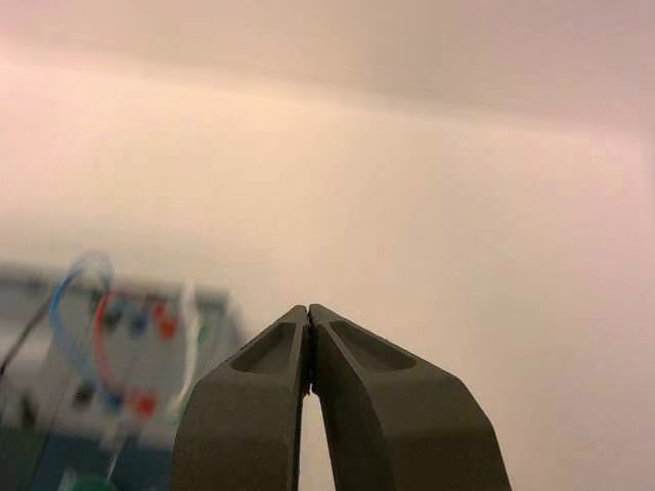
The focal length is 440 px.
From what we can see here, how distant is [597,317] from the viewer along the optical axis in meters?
0.41

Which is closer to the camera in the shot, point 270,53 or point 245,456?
point 245,456

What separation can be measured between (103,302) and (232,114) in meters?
0.28

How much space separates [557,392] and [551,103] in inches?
11.88

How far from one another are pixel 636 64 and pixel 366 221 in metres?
0.29

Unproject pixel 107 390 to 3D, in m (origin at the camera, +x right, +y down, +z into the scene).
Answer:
(-0.149, 0.099, 0.280)

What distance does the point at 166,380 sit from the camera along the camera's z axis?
0.941ft

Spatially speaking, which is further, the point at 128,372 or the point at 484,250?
the point at 484,250

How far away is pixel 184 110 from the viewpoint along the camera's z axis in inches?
19.55

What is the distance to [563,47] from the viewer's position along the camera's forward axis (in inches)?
17.29

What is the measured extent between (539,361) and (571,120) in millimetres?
276

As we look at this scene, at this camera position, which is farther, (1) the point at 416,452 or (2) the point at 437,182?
(2) the point at 437,182

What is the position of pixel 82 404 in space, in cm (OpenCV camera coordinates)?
(-16.5, 10.7, 27.4)

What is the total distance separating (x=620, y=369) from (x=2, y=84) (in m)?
0.73

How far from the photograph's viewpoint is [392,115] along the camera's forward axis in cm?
51.4

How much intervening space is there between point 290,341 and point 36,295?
0.29m

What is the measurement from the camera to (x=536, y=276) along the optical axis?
1.400 ft

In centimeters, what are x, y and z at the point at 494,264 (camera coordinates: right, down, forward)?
(15.6, 1.8, 42.9)

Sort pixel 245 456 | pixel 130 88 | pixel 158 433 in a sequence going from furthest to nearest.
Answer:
pixel 130 88 > pixel 158 433 > pixel 245 456

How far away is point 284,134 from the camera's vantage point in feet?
1.60

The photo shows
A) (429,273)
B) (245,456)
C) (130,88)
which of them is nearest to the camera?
(245,456)

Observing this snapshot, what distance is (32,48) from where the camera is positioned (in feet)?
1.66

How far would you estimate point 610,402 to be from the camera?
1.237 ft
